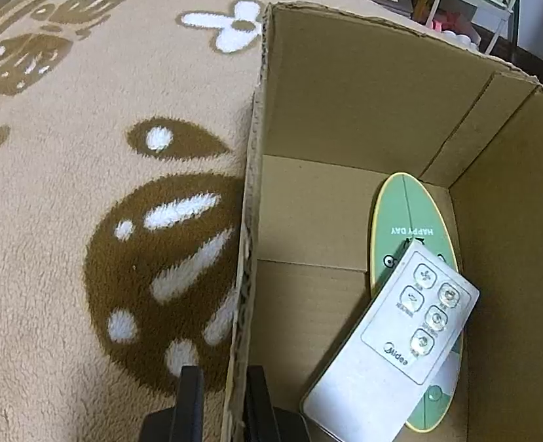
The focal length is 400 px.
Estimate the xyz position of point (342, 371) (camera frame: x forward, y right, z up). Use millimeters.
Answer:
(177, 35, -68)

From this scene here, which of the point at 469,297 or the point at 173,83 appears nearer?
the point at 469,297

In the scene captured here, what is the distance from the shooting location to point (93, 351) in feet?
0.58

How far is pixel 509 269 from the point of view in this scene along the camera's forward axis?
0.609 ft

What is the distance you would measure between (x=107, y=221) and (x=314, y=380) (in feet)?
0.46

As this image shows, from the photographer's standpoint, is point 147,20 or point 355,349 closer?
point 355,349

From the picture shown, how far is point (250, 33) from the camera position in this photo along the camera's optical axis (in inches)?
12.62

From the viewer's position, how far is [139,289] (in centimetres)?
19.7

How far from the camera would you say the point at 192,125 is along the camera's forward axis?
25.6 cm

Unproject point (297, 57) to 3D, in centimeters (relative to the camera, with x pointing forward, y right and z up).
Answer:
(17.8, 1.4, 7.6)

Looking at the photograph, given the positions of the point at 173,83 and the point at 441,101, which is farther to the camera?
the point at 173,83

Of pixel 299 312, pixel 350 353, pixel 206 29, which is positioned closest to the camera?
pixel 350 353

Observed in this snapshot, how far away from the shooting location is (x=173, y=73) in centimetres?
28.4

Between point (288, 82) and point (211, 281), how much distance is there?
0.11m

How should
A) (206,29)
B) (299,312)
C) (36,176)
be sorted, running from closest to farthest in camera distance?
1. (299,312)
2. (36,176)
3. (206,29)

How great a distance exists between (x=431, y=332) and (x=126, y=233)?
167mm

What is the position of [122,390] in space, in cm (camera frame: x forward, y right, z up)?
(17.1, -7.0, -8.0)

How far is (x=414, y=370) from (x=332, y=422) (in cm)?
4.6

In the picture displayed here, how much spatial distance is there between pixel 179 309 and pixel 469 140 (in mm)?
186

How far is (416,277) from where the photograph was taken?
190 mm

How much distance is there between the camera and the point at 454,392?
7.66 inches

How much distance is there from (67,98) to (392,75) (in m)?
0.23

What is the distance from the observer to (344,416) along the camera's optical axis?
16.9cm
